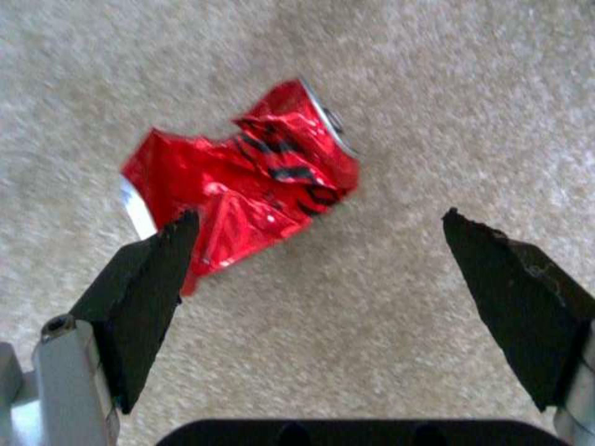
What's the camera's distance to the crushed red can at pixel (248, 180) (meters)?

About 0.171 meters from the camera.

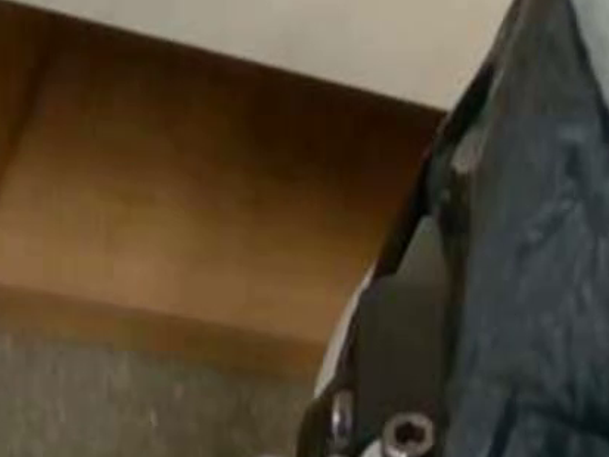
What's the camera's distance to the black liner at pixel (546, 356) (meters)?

About 0.079 meters from the camera.

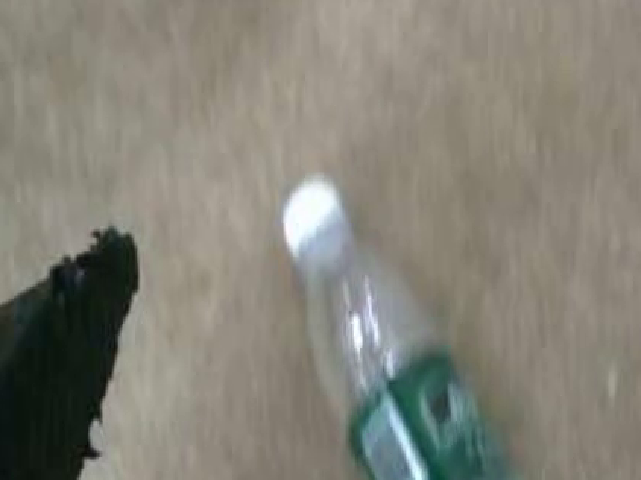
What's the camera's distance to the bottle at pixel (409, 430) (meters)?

About 0.318 meters from the camera.

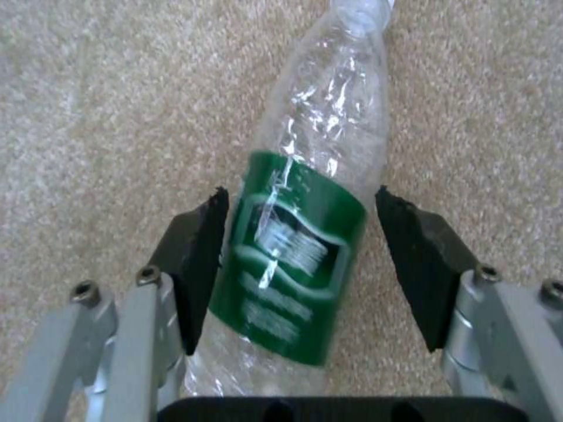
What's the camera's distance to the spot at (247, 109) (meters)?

About 0.182 meters from the camera.

